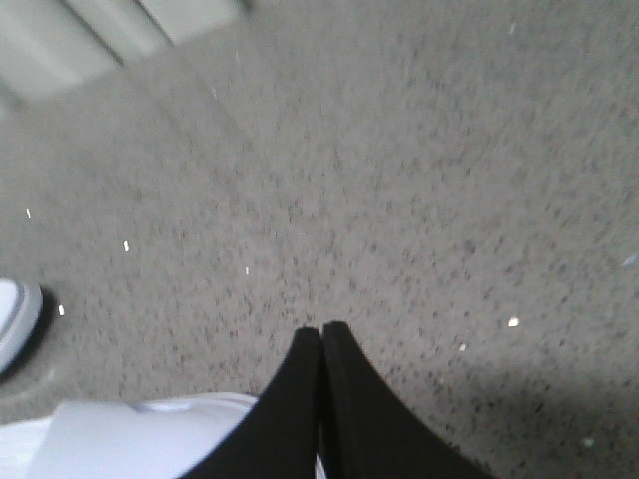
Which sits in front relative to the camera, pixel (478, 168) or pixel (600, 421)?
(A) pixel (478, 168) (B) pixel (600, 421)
(B)
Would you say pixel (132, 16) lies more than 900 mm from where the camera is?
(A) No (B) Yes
(A)
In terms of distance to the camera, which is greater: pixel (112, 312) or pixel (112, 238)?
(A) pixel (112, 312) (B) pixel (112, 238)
(B)
